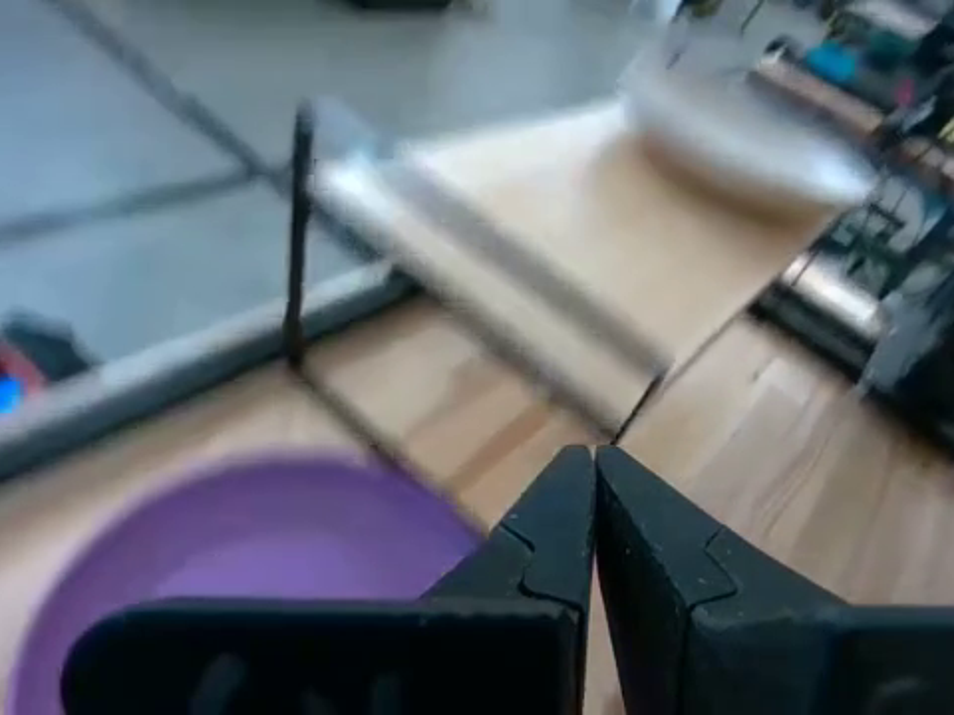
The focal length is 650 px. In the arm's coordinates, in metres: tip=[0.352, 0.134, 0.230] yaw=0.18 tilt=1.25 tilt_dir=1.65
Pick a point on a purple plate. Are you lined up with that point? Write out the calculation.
Purple plate: at (251, 567)
Where the gripper would land if lowered straight down: below the image
Error right in the image ≈ -0.087 m
Error up in the image ≈ 0.105 m
Image right, in the arm's axes = (cos(yaw), sin(yaw)) = (cos(0.18), sin(0.18)) = (0.984, 0.179)
Image up, in the arm's axes = (-sin(yaw), cos(yaw)) = (-0.179, 0.984)
Move = error right × image right + error up × image up = -0.087 × (0.984, 0.179) + 0.105 × (-0.179, 0.984) = (-0.104, 0.088) m
New position = tip + move = (0.352, 0.134) + (-0.104, 0.088) = (0.248, 0.222) m
Length of the move = √((-0.104)² + 0.088²) = 0.136 m
Lined up (within 0.02 m)? 0.136 ≥ 0.02, so no
